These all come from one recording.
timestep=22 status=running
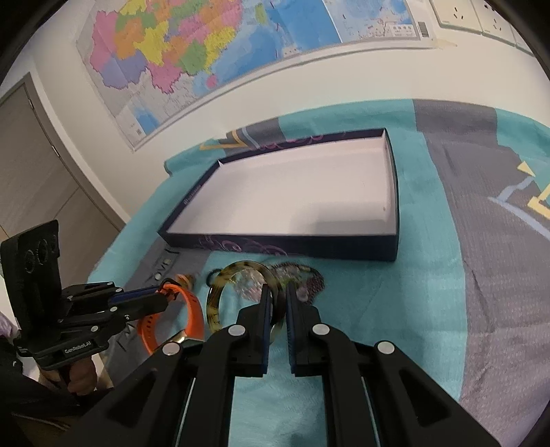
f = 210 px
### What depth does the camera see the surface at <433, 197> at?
6.4 inches

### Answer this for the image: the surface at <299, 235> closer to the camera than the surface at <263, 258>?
yes

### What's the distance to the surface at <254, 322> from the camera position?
3.5 inches

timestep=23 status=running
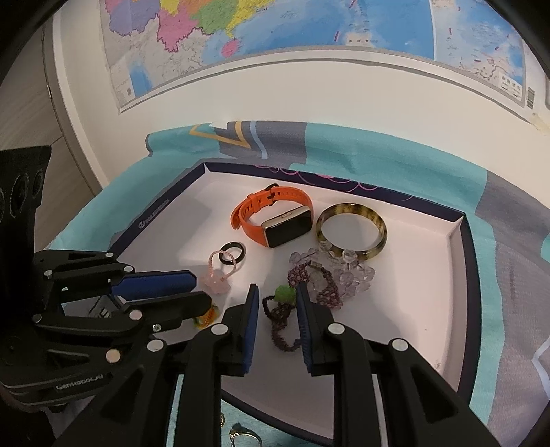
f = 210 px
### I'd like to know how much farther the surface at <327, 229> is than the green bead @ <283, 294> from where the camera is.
1.8 inches

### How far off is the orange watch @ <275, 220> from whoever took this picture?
6.4 inches

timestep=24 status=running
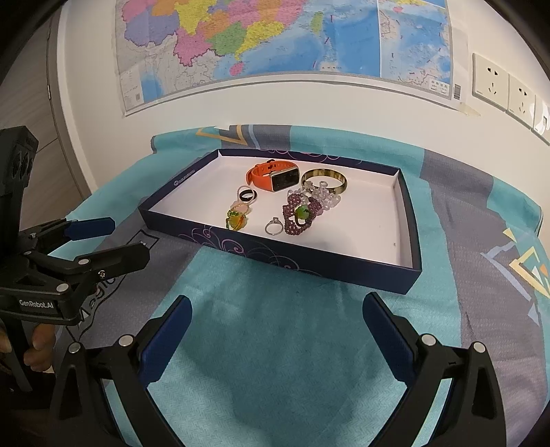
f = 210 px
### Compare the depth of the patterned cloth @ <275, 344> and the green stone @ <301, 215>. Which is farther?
the green stone

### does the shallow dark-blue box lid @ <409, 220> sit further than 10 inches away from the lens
no

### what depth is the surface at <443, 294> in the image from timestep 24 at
5.6 inches

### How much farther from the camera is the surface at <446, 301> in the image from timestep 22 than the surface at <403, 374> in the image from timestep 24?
2.0 inches

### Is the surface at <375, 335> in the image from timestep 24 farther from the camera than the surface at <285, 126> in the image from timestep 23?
no

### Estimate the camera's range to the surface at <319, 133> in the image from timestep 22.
13.7 inches

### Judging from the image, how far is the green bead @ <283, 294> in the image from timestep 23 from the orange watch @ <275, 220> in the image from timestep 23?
2.3 inches

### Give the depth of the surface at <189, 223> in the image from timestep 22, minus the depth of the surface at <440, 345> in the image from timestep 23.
8.3 inches

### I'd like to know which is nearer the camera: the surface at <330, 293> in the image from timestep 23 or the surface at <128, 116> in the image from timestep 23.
the surface at <330, 293> in the image from timestep 23

